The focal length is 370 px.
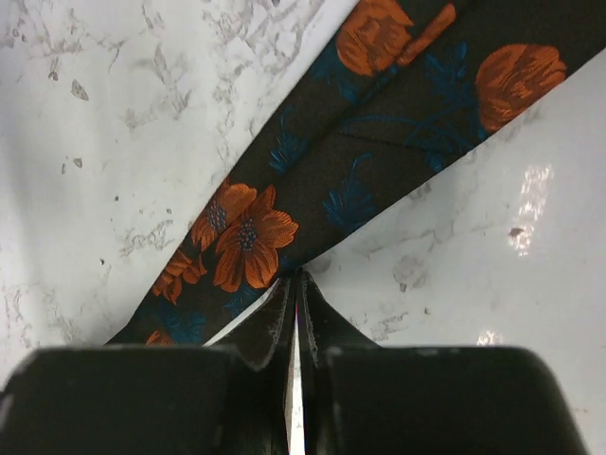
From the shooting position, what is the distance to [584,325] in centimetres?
12.0

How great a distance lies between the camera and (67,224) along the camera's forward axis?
0.19 metres

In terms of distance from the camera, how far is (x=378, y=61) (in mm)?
117

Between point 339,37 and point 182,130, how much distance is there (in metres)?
0.07

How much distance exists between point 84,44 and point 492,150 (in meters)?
0.17

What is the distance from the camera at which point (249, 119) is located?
14.2 centimetres

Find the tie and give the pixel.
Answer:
(379, 161)

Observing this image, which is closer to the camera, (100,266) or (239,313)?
(239,313)

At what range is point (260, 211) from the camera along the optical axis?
14.3 centimetres

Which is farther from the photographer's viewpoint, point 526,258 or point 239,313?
point 239,313

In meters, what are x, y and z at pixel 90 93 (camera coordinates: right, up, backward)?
(-0.095, 0.061, -0.166)

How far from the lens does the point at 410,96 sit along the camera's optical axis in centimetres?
11.5

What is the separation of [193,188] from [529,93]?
12.6cm

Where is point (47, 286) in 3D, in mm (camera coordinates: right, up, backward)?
(-149, -34, -215)

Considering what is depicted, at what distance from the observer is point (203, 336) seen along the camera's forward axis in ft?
0.55

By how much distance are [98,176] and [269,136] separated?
9.5cm

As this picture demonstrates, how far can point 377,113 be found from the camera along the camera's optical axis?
0.12 meters

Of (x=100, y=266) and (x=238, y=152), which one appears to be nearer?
(x=238, y=152)
